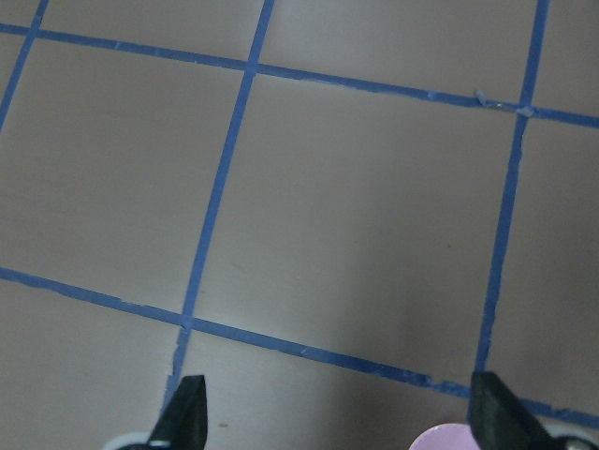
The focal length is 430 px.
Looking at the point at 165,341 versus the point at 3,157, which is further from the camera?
the point at 3,157

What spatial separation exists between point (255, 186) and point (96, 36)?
23.3 cm

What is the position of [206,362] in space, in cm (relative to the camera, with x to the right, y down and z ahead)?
(-8.1, 11.5, 36.9)

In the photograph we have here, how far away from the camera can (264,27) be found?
41.7cm

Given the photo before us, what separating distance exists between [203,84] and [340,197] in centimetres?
17.1

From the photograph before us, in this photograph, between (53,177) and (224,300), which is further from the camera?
(53,177)

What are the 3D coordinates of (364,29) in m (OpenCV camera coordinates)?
(0.058, -0.183, 0.404)

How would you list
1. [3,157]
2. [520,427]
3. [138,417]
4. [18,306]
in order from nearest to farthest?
[520,427] → [138,417] → [18,306] → [3,157]

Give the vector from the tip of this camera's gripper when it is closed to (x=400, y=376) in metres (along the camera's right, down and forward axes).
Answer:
(0.066, 0.062, 0.188)

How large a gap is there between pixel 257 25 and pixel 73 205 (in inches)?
9.65

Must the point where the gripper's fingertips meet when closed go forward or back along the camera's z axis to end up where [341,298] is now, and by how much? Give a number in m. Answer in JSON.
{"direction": "forward", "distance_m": 0.204}

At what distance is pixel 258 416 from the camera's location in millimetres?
357

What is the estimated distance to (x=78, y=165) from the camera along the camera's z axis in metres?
0.416

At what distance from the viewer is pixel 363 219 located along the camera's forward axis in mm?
373

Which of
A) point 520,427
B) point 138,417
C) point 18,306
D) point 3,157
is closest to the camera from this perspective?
point 520,427

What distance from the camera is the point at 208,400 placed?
0.364 meters

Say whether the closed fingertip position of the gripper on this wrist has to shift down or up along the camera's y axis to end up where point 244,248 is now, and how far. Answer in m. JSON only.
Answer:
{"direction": "up", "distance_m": 0.038}

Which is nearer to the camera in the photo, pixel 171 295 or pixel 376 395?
pixel 376 395

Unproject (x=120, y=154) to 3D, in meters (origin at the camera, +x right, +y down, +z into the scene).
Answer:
(-0.173, -0.069, 0.412)

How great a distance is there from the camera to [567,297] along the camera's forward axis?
13.51 inches

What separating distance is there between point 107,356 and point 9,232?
0.511 ft

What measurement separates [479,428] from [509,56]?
348 millimetres

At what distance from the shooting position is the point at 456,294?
0.354 m

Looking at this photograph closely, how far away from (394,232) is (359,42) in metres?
0.180

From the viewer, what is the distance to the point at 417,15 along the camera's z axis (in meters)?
0.399

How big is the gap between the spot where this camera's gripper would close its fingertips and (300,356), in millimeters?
207

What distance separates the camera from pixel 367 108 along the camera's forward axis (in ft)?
1.279
